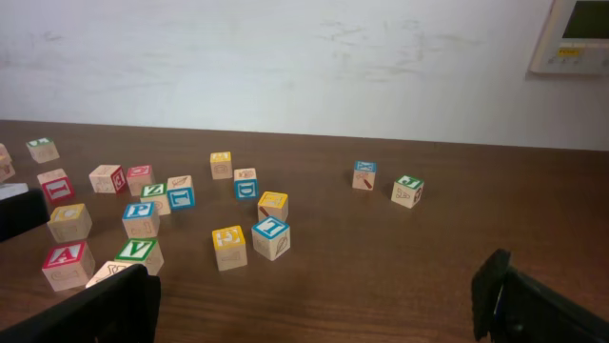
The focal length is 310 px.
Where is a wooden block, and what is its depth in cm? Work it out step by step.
Position in the image: (271, 230)
Edge pixels: (254, 225), (288, 248)
Span in the image = sqrt((288 - 254)^2 + (248 - 225)^2) = 41 px
Physical span ≈ 4.6 cm
Distance = focal length * physical span / span in the image = 310 * 4.6 / 41 = 34.8 cm
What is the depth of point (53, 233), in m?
0.347
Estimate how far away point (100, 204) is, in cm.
42.0
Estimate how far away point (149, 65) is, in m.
0.598
